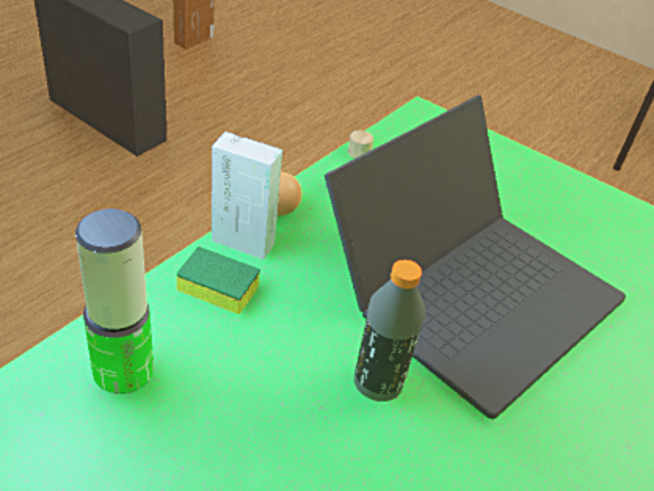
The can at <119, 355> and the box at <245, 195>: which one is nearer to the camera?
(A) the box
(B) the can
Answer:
(B) the can
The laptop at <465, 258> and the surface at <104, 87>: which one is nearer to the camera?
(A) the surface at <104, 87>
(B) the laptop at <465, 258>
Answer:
(B) the laptop at <465, 258>
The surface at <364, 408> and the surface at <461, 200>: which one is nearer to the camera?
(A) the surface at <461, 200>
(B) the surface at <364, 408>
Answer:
(B) the surface at <364, 408>
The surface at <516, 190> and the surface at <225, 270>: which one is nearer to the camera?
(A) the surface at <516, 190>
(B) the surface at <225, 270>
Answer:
(B) the surface at <225, 270>
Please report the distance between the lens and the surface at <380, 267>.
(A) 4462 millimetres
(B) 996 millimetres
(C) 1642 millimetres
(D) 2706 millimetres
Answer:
(B) 996 millimetres
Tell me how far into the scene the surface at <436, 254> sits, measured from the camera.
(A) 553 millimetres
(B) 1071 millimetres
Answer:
(B) 1071 millimetres
